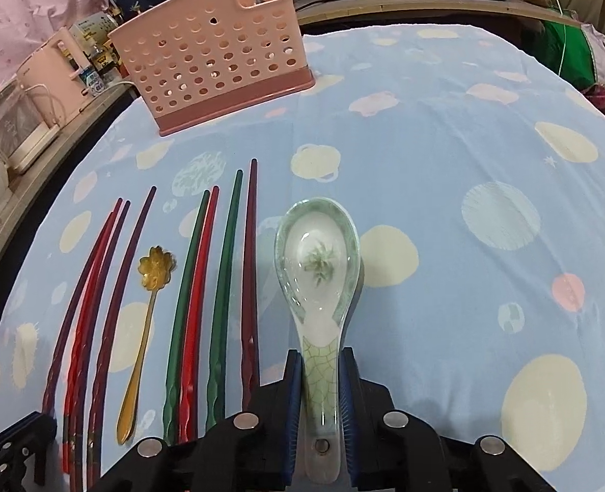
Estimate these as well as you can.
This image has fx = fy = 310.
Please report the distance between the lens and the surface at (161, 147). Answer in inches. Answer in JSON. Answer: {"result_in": 11.7}
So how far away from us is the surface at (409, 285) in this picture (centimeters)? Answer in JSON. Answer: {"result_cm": 13.5}
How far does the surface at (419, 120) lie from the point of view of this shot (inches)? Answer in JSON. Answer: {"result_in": 8.2}
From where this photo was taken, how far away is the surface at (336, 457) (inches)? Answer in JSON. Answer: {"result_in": 3.8}
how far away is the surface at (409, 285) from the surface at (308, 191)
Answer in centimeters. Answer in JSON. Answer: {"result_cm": 8.7}
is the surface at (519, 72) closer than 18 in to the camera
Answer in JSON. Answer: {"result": true}
